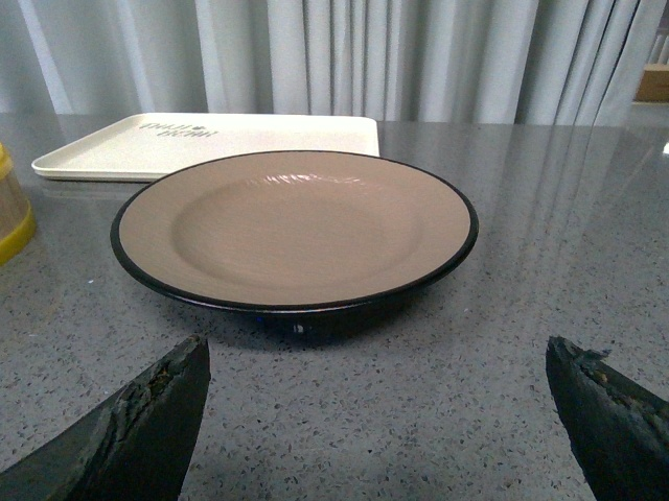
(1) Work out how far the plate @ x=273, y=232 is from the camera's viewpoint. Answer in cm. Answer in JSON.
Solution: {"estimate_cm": 30.6}
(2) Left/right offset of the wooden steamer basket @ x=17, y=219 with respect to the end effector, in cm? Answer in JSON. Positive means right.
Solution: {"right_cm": -25.2}
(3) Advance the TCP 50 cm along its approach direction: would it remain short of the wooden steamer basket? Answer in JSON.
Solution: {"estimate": false}
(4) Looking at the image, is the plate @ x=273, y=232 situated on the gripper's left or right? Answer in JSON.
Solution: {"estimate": "left"}
